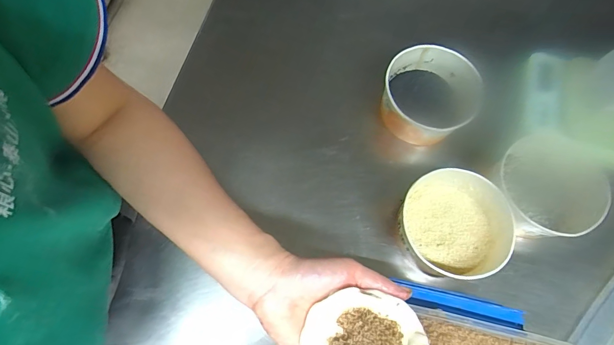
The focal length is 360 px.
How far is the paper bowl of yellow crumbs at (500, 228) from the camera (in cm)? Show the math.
Edge pixels: (398, 223), (515, 223)
True span ~ 14.6 cm
Span in pixels = 515 - 398 = 117 px
Distance from the camera = focal length * true span / span in pixels = 360 * 14.6 / 117 = 44.9 cm
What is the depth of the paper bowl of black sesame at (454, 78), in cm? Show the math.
Edge pixels: (382, 94), (483, 94)
True span ~ 14.5 cm
Span in pixels = 483 - 382 = 101 px
Distance from the camera = focal length * true span / span in pixels = 360 * 14.5 / 101 = 51.7 cm
